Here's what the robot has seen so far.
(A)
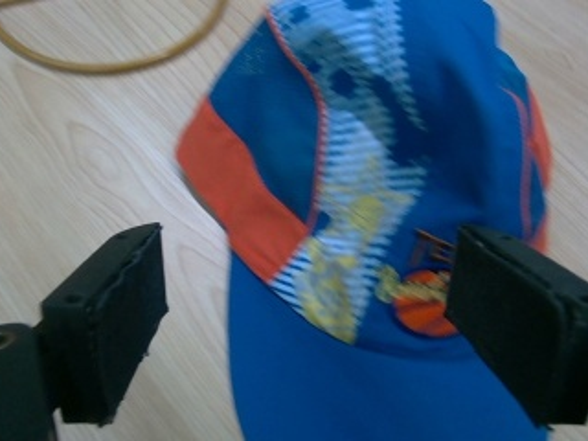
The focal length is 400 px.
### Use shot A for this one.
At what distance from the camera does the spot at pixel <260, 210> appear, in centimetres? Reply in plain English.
Roughly 19.1 centimetres.

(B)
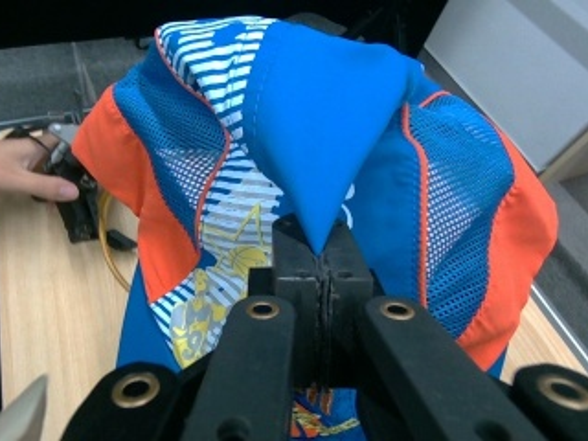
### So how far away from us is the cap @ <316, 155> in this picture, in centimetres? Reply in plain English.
10.8 centimetres.

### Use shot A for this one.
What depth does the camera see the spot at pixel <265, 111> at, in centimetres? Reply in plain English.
Approximately 17.5 centimetres.

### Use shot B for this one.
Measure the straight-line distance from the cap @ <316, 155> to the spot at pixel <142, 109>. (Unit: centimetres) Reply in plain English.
It comes to 7.3 centimetres.

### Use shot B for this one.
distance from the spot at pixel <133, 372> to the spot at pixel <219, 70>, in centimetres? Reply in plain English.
~8.9 centimetres

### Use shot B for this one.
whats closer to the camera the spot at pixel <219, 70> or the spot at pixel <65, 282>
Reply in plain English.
That's the spot at pixel <219, 70>.

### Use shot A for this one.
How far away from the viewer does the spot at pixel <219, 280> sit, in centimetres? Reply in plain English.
Depth: 19.5 centimetres.

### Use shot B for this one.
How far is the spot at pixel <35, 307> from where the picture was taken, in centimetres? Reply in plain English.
The camera is 40.2 centimetres from the spot at pixel <35, 307>.

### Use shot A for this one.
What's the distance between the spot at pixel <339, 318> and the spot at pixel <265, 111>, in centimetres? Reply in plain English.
Close to 9.9 centimetres.

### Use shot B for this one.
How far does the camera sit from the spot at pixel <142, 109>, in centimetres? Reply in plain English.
Around 14.1 centimetres.

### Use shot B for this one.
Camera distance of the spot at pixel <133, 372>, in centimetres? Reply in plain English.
5.9 centimetres from the camera.

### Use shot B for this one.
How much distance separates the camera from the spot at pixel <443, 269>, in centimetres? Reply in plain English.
12.2 centimetres.

